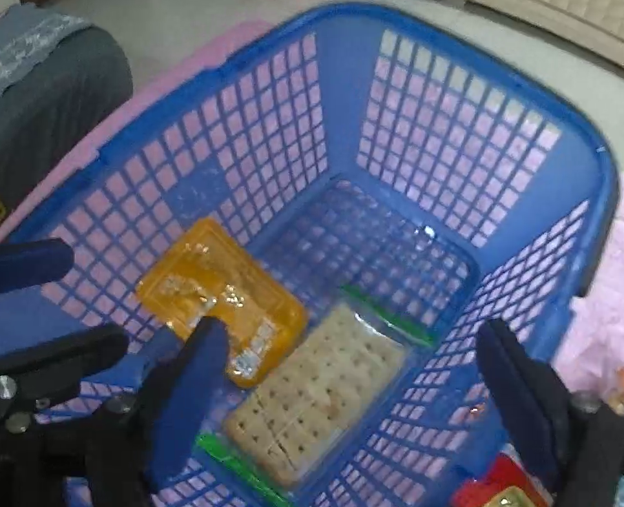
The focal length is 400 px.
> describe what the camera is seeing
A blue plastic basket holds a pack of crackers in clear wrap with green ends and a shiny orange package, with dark gripper fingers in the foreground.
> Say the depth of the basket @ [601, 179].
Roughly 13.1 cm.
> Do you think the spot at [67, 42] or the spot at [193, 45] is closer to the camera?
The spot at [67, 42].
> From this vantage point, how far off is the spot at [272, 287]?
Roughly 23.4 cm.
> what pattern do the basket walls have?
The walls have a grid of roughly rectangular cut-out holes.
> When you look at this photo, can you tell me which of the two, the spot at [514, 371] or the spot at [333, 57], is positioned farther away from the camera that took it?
The spot at [333, 57].
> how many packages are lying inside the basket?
Two packages
